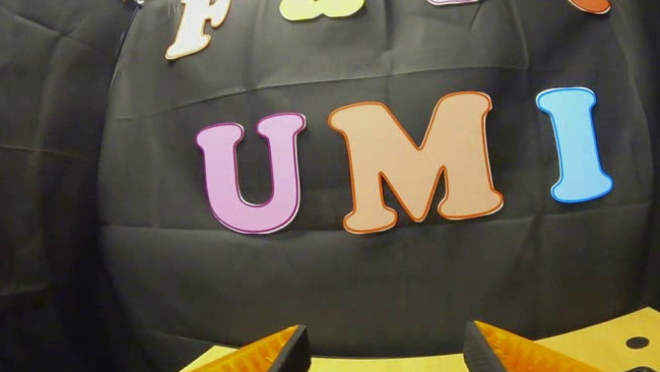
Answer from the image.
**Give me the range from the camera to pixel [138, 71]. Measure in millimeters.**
861 millimeters

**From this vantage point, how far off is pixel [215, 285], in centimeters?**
71.9 centimeters

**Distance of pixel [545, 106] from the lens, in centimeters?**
53.7 centimeters

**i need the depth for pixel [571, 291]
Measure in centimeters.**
50.6 centimeters

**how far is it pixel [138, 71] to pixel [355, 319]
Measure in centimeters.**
103.6 centimeters

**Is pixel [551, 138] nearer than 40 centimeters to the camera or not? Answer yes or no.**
No

